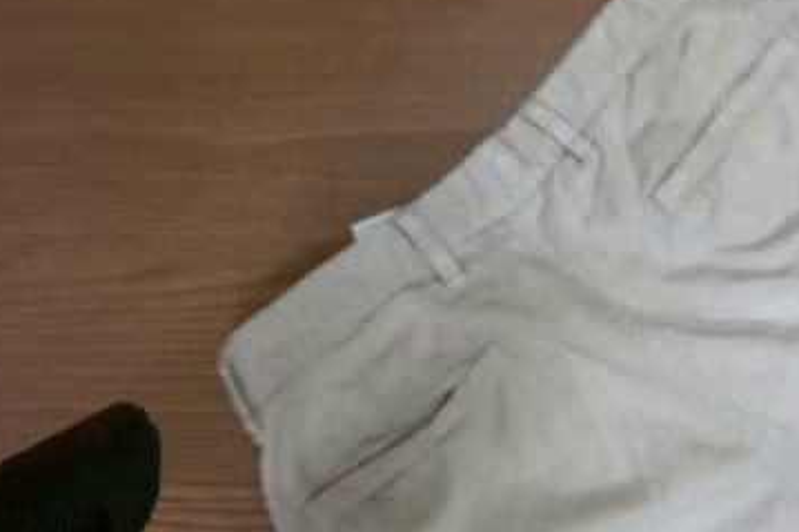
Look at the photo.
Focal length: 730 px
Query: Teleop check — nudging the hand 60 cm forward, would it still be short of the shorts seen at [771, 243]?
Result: No
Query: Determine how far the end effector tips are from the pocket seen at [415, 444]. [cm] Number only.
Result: 34.0
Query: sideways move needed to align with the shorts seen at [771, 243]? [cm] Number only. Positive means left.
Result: -16.2
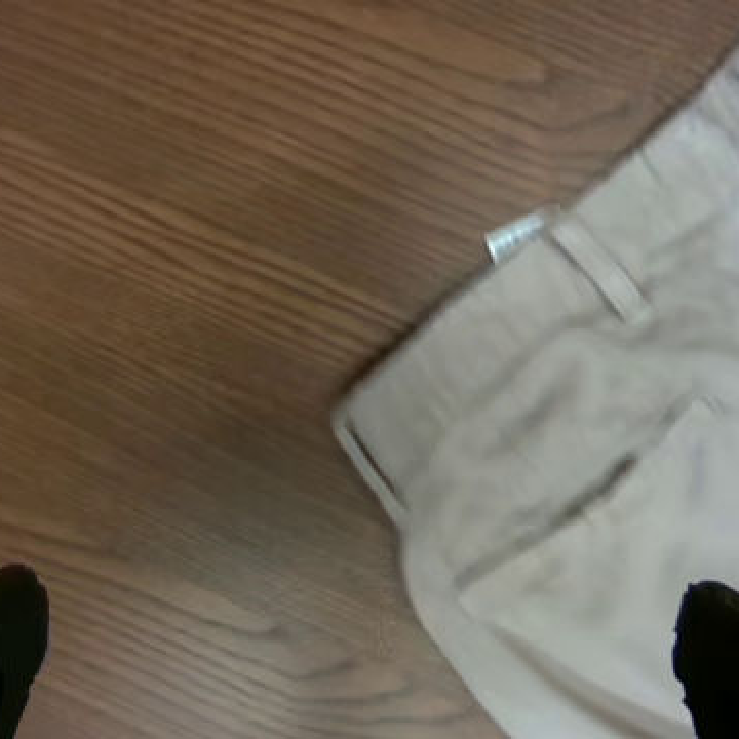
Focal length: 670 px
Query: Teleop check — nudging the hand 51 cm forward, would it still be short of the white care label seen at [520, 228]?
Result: No
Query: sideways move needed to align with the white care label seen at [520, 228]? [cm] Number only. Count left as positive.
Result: -6.9
